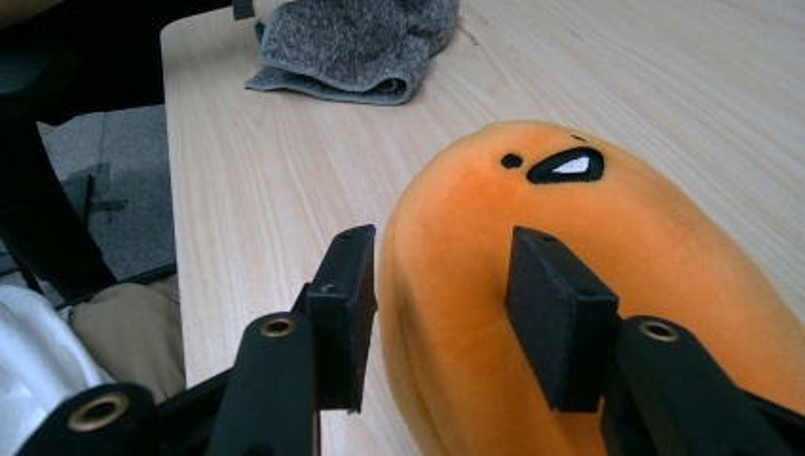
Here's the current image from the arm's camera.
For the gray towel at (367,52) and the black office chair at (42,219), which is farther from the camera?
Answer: The black office chair
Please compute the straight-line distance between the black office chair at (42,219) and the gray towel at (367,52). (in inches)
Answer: 13.7 in
